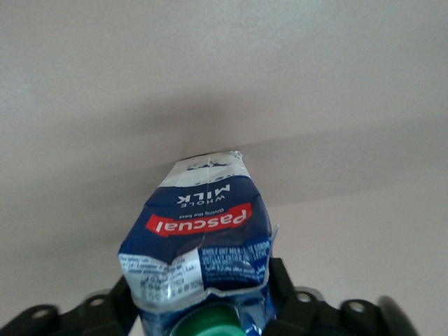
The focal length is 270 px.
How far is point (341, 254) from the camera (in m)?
0.346
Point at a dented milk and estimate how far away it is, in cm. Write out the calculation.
Position in the image: (199, 232)
Edges: (122, 243), (272, 243)
Size in pixels = 272 − 122 = 150 px
True size ≈ 7.7 cm
Distance from the camera = focal length × true size ÷ size in pixels = 270 × 7.7 ÷ 150 = 13.9 cm
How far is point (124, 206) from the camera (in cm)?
31.7
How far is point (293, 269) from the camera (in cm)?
35.4
